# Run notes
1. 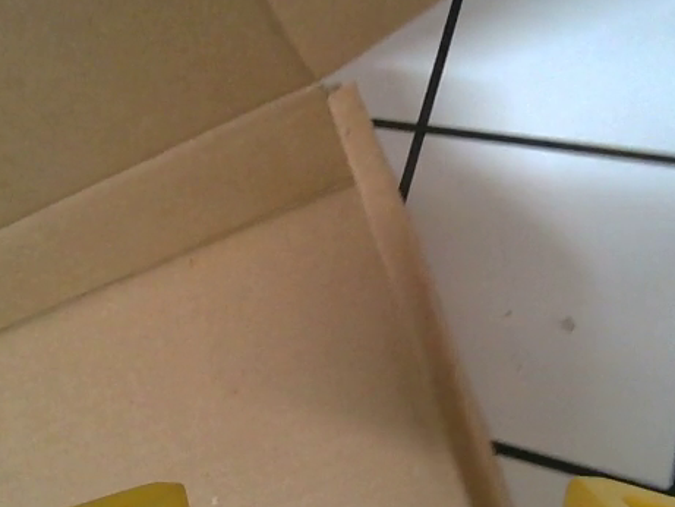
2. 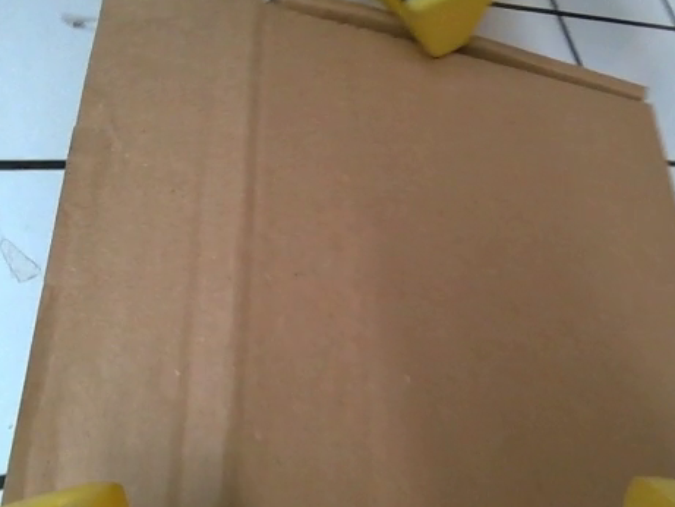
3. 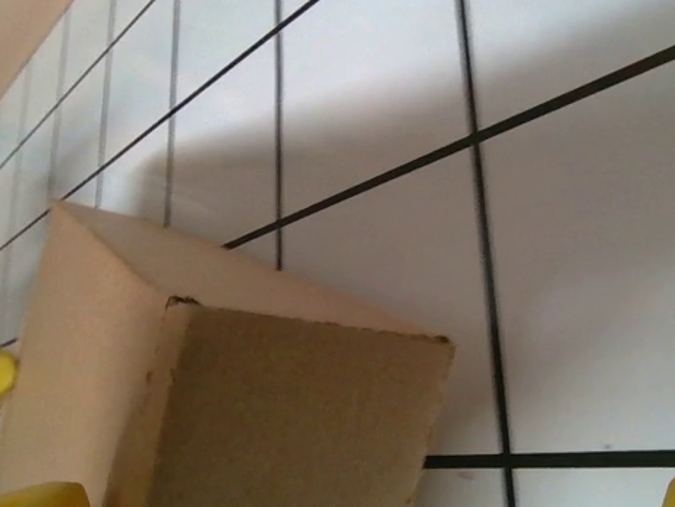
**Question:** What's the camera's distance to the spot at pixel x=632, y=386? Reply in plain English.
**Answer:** The range from the camera to the spot at pixel x=632, y=386 is 13.7 centimeters.

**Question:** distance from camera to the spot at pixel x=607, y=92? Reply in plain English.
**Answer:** From the lens, the spot at pixel x=607, y=92 is about 15.8 centimeters away.

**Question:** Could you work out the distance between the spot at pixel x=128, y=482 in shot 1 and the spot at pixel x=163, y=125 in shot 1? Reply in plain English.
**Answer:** The estimated distance from the spot at pixel x=163, y=125 in shot 1 to the spot at pixel x=128, y=482 in shot 1 is 12.5 centimeters.

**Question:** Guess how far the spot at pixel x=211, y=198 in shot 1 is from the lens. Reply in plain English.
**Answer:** The camera sees the spot at pixel x=211, y=198 in shot 1 at a depth of 19.4 centimeters.

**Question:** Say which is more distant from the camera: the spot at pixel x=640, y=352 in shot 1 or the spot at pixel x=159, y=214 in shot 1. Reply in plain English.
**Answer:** Between the spot at pixel x=640, y=352 in shot 1 and the spot at pixel x=159, y=214 in shot 1, the greater distance from the camera belongs to the spot at pixel x=159, y=214 in shot 1.

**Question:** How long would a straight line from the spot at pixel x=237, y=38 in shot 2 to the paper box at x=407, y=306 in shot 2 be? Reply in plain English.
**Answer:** From the spot at pixel x=237, y=38 in shot 2 to the paper box at x=407, y=306 in shot 2 it is 9.8 centimeters.

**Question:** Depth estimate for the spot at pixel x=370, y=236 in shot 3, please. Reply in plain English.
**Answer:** Looking through the camera, the spot at pixel x=370, y=236 in shot 3 is about 21.3 centimeters away.

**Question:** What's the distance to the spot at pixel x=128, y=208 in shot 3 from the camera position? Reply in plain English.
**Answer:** Seen from the camera, the spot at pixel x=128, y=208 in shot 3 lies at a depth of 37.4 centimeters.

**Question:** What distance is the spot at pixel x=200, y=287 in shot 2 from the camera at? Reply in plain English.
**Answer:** The spot at pixel x=200, y=287 in shot 2 has a depth from the camera of 14.7 centimeters.

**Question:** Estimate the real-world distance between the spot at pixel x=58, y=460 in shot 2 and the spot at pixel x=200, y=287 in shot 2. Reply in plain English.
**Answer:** The distance of the spot at pixel x=58, y=460 in shot 2 from the spot at pixel x=200, y=287 in shot 2 is about 5.0 centimeters.

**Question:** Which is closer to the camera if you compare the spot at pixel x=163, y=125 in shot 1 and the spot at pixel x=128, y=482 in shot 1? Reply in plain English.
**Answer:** For the spot at pixel x=163, y=125 in shot 1 versus the spot at pixel x=128, y=482 in shot 1, closer to the camera is the spot at pixel x=163, y=125 in shot 1.

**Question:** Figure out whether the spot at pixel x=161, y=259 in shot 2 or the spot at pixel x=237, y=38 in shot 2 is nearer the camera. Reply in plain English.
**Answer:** Of the spot at pixel x=237, y=38 in shot 2 and the spot at pixel x=161, y=259 in shot 2, the shallower in depth is the spot at pixel x=161, y=259 in shot 2.

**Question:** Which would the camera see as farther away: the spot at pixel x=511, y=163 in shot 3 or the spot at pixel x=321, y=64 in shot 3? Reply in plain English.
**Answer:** Checking the spot at pixel x=511, y=163 in shot 3 against the spot at pixel x=321, y=64 in shot 3, the farther from the camera turns out to be the spot at pixel x=321, y=64 in shot 3.

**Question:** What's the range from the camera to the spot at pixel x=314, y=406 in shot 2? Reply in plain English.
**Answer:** Measured from the camera, the spot at pixel x=314, y=406 in shot 2 is 14.2 centimeters away.

